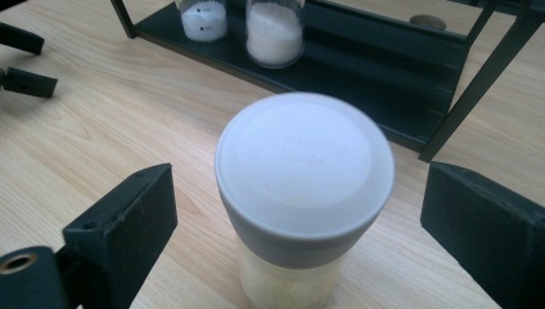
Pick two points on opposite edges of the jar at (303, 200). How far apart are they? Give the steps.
Actual size: about 4.5 cm
Edge pixels: (223, 200), (386, 200)
Size in the image = 386 - 223 = 163 px
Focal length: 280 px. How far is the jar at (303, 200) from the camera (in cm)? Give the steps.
Distance = focal length * actual size / size in the image = 280 * 4.5 / 163 = 7.7 cm
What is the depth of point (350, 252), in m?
0.193
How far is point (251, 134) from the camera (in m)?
0.089
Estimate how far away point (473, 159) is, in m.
0.242
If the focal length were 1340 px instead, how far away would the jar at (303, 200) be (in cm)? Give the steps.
Distance = focal length * actual size / size in the image = 1340 * 4.5 / 163 = 37.0 cm
